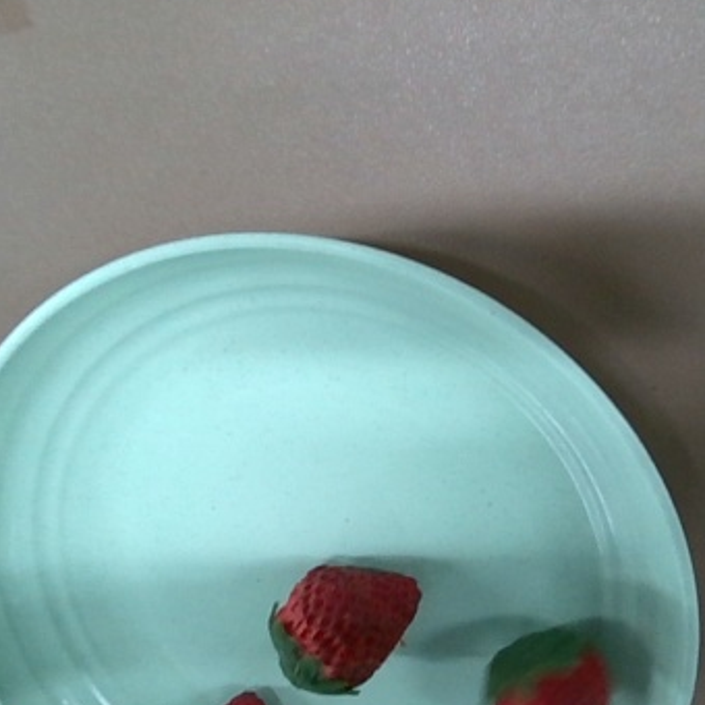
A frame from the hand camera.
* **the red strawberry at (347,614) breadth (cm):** 3.6
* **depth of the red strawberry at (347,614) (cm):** 19.6
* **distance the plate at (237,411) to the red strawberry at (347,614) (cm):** 6.0
